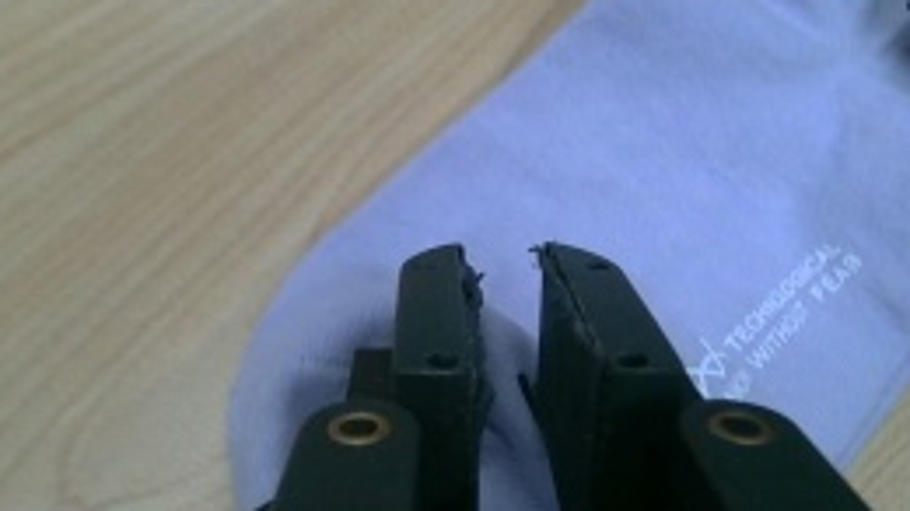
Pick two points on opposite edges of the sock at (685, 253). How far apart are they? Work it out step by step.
Actual span ≈ 8.0 cm
Edges: (511, 78), (866, 435)
Span in pixels = √((866 - 511)² + (435 - 78)²) = 503 px
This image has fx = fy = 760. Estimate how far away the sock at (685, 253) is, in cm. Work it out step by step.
Depth = focal length × actual span / span in pixels = 760 × 8.0 / 503 = 12.1 cm
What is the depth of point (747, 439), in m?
0.07
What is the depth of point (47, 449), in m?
0.11
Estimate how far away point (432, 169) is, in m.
0.13
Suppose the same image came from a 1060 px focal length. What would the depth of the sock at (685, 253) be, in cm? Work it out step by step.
Depth = focal length × actual span / span in pixels = 1060 × 8.0 / 503 = 16.9 cm
